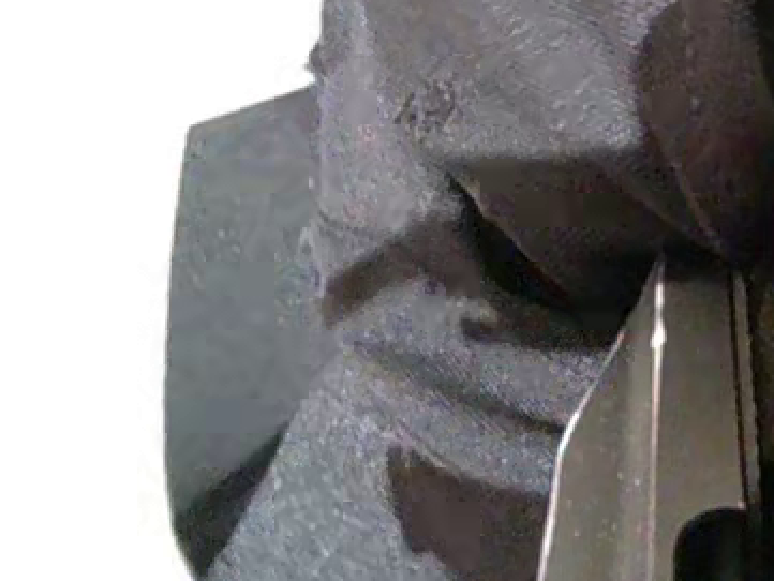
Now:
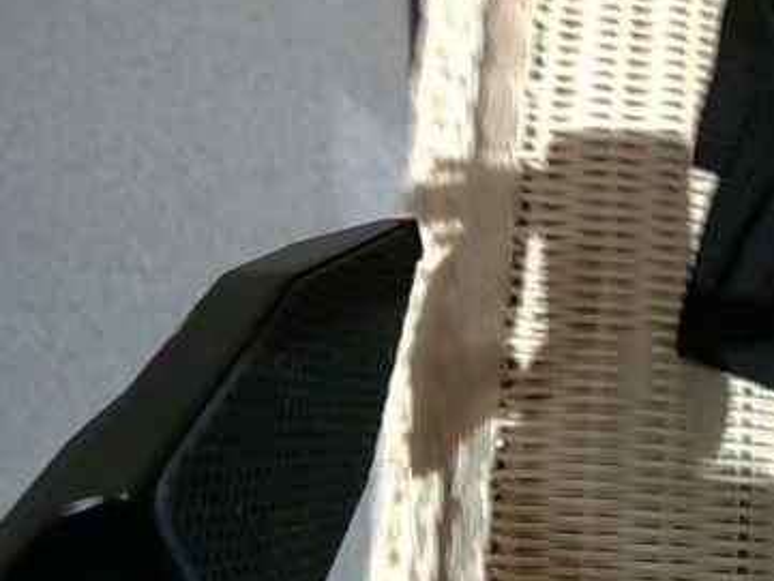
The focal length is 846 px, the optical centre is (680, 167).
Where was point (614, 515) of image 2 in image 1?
out of view
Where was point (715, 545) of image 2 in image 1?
out of view
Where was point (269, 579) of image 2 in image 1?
on the gripper
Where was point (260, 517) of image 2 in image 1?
on the gripper
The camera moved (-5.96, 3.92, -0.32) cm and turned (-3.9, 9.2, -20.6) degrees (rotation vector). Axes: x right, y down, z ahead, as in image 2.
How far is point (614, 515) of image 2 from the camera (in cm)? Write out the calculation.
Same point in image 1: out of view, so can't triangulate
Estimated depth ≈ 26.6 cm
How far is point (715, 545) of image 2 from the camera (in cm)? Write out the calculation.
Same point in image 1: out of view, so can't triangulate
Estimated depth ≈ 27.0 cm
